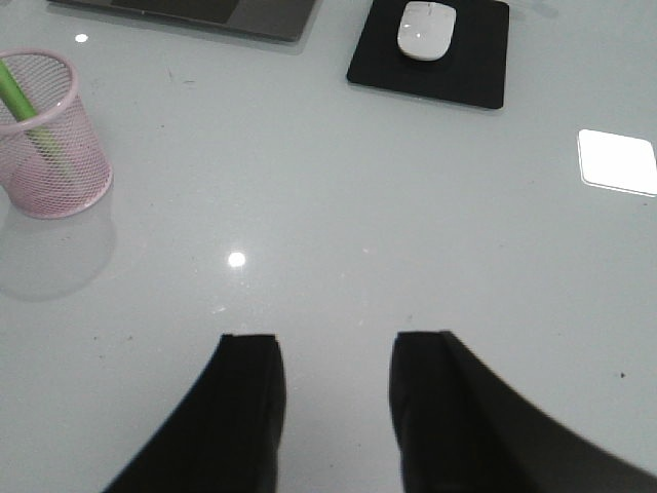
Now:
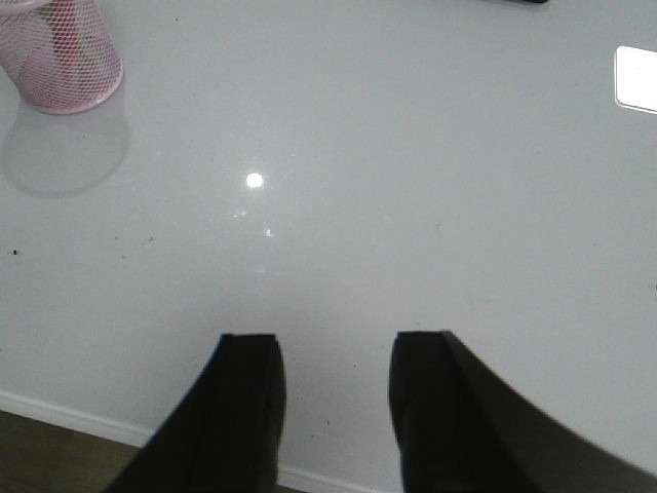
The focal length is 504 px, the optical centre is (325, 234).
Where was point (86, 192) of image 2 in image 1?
[70, 293]
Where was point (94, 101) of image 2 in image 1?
[83, 205]
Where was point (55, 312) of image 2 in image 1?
[33, 418]
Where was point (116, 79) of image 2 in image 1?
[105, 185]
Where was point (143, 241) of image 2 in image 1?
[124, 341]
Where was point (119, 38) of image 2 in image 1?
[109, 145]
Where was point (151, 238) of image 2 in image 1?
[132, 337]
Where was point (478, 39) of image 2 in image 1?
[443, 139]
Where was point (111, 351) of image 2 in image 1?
[88, 458]
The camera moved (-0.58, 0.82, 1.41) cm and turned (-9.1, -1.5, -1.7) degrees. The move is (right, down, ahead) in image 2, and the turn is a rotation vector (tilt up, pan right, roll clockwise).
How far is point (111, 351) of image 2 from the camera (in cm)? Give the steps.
Same point in image 1: (88, 458)
Lens distortion: small
Without the rotation = (88, 458) rotated by (9.1, 1.5, 1.7) degrees = (111, 359)
Parallax in y = 359 - 351 = 8 px, too small to triangulate
Depth by eye: about 31.3 cm
